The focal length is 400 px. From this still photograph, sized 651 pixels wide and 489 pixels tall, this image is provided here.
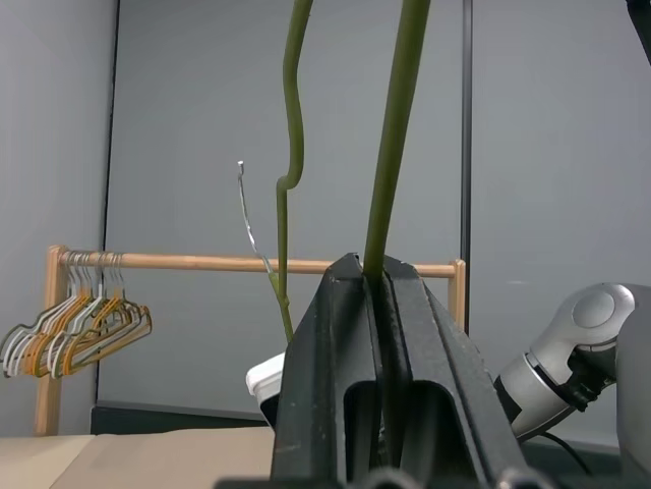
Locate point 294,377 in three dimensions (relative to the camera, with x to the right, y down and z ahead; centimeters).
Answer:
(-0.5, 2.1, 6.5)

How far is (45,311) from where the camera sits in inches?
26.21

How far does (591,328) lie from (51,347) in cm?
68.9

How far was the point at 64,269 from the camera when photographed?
0.705 metres

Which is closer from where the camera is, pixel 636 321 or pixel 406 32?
pixel 406 32

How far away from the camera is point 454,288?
770mm

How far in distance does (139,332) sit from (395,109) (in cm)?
84.1

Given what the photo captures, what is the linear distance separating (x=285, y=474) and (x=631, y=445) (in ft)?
1.050

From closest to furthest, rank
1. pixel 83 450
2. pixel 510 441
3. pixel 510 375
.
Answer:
pixel 510 441, pixel 510 375, pixel 83 450

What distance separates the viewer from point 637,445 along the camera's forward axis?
26.3 cm

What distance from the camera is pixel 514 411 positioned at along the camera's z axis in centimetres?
37.0

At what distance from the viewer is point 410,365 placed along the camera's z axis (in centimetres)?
6.3

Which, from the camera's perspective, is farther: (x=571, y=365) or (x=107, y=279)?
(x=107, y=279)

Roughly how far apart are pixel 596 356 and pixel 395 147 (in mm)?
352

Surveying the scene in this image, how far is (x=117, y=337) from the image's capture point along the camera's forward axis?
0.727m

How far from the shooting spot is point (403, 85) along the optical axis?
63 mm

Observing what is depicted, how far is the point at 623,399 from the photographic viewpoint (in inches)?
11.07

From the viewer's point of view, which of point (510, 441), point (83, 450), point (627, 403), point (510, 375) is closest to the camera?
point (510, 441)

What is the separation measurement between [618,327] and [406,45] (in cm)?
35.0

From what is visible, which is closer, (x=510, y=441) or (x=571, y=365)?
(x=510, y=441)

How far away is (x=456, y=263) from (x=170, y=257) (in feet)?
1.774

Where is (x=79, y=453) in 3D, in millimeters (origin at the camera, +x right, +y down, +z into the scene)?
(-382, 324, 618)

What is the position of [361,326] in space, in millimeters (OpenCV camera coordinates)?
(6, 14, 69)
